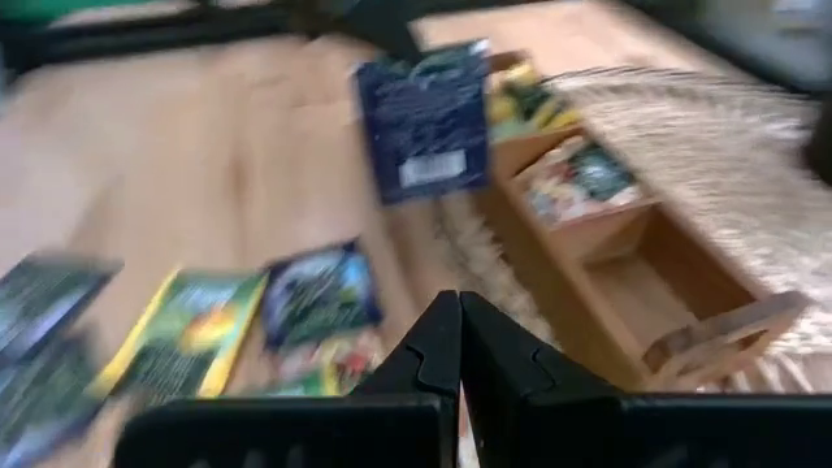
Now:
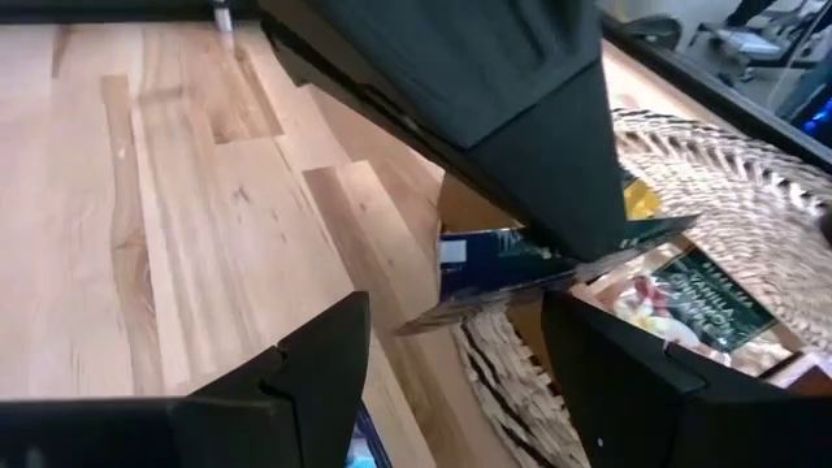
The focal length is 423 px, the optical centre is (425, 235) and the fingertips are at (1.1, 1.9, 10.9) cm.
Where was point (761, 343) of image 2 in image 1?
[625, 193]
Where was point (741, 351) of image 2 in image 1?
[612, 199]
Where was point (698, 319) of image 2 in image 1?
[588, 183]
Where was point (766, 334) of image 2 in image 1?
[631, 188]
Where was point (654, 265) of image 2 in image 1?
[567, 154]
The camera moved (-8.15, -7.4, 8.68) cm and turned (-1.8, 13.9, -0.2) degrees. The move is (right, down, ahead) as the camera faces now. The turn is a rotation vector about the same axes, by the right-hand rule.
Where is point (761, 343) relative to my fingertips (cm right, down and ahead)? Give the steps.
In image 1: (625, 193)
Lens distortion: small
Corrected for the turn = (625, 193) rotated by (1.8, -13.9, 0.2) degrees = (511, 184)
Disparity in x = 511 - 761 = -250 px
Pixels from centre = 511 - 425 = 86 px
Depth = (focal length × move right - pixels from centre × move ahead) / disparity = (423 × (-8.15) - 86 × 8.68) / (-250) = (-3447.45 - 746.48) / (-250) = -4193.93 / (-250) = 16.8 cm
Right of the camera ≈ 13.5 cm
Down from the camera ≈ 4.3 cm
From the fingertips = (right, down, depth) - fingertips = (13.5, 4.3, 16.8) - (1.1, 1.9, 10.9) = (12.4, 2.4, 5.9) cm
Is that point where the fingertips would close? no
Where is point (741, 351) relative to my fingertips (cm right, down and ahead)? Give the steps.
In image 1: (612, 199)
Lens distortion: small
Corrected for the turn = (612, 199) rotated by (1.8, -13.9, 0.2) degrees = (500, 189)
Disparity in x = 500 - 741 = -241 px
Pixels from centre = 500 - 425 = 75 px
Depth = (focal length × move right - pixels from centre × move ahead) / disparity = (423 × (-8.15) - 75 × 8.68) / (-241) = (-3447.45 - 651) / (-241) = -4098.45 / (-241) = 17.0 cm
Right of the camera ≈ 12.9 cm
Down from the camera ≈ 4.7 cm
From the fingertips = (right, down, depth) - fingertips = (12.9, 4.7, 17.0) - (1.1, 1.9, 10.9) = (11.8, 2.8, 6.1) cm
Is that point where the fingertips would close? no
